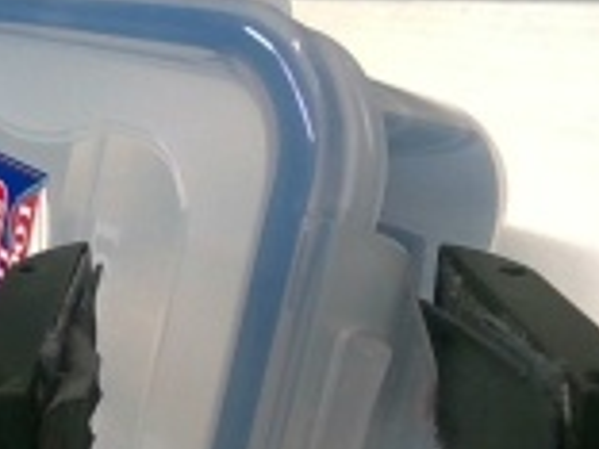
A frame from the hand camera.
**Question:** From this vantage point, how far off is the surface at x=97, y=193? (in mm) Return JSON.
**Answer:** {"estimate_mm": 101}

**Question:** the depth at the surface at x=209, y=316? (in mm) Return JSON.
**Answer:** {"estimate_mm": 85}

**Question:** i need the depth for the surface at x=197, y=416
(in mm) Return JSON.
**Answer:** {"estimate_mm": 86}

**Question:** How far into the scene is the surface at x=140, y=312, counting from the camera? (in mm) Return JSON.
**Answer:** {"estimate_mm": 93}

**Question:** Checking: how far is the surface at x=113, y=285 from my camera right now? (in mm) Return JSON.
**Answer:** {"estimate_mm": 97}

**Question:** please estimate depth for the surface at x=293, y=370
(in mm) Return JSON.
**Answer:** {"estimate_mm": 81}

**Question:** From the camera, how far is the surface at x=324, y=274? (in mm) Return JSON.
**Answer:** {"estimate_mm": 81}

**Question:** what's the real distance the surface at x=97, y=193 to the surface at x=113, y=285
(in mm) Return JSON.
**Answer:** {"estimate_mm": 12}

